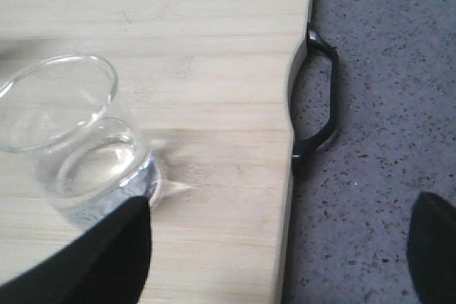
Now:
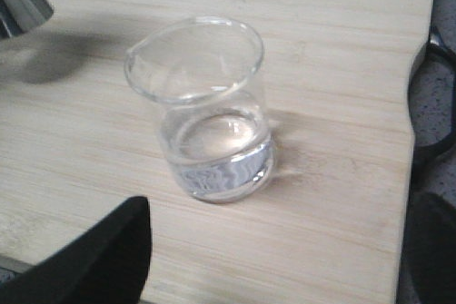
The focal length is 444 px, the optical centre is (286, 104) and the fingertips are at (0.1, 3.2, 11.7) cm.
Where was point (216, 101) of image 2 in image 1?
[83, 135]
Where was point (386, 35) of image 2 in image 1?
[267, 38]
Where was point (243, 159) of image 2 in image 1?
[127, 184]
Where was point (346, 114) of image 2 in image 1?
[231, 122]
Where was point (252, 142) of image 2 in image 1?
[131, 165]
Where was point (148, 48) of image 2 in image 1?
[2, 100]
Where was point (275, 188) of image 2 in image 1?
[165, 206]
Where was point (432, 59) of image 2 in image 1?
[315, 53]
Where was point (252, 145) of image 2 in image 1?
[133, 169]
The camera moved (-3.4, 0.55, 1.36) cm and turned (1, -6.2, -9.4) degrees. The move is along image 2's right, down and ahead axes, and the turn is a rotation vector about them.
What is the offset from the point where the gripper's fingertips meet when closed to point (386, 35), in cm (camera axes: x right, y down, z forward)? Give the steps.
Same point in image 1: (267, 38)
Lens distortion: small
Corrected for the turn = (267, 38) rotated by (-1, 6.2, 9.4) degrees = (325, 47)
Disparity in x = 325 - 386 = -61 px
Pixels from centre = 325 - 286 = 39 px
Depth = (focal length * move right - pixels from centre * move ahead) / disparity = (444 * (-3.4) - 39 * 1.36) / (-61) = (-1509.6 - 53.04) / (-61) = -1562.64 / (-61) = 25.6 cm
Right of the camera = (x - centre x) * depth / focal length = (386 - 286) * 25.6 / 444 = 5.8 cm
Down from the camera = (y - centre y) * depth / focal length = (35 - 104) * 25.6 / 444 = -4.0 cm
From the fingertips = (right, down, depth) - fingertips = (5.8, -4.0, 25.6) - (0.1, 3.2, 11.7) = (5.7, -7.2, 13.9) cm
Is that point where the fingertips would close? no
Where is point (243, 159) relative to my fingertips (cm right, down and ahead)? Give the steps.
Same point in image 1: (127, 184)
Lens distortion: small
Corrected for the turn = (127, 184) rotated by (-1, 6.2, 9.4) degrees = (168, 167)
Disparity in x = 168 - 243 = -75 px
Pixels from centre = 168 - 286 = -118 px
Depth = (focal length * move right - pixels from centre * move ahead) / disparity = (444 * (-3.4) - (-118) * 1.36) / (-75) = (-1509.6 - (-160.48)) / (-75) = -1349.12 / (-75) = 18.0 cm
Right of the camera = (x - centre x) * depth / focal length = (243 - 286) * 18.0 / 444 = -1.7 cm
Down from the camera = (y - centre y) * depth / focal length = (159 - 104) * 18.0 / 444 = 2.2 cm
From the fingertips = (right, down, depth) - fingertips = (-1.7, 2.2, 18.0) - (0.1, 3.2, 11.7) = (-1.8, -1.0, 6.3) cm
Is that point where the fingertips would close? no
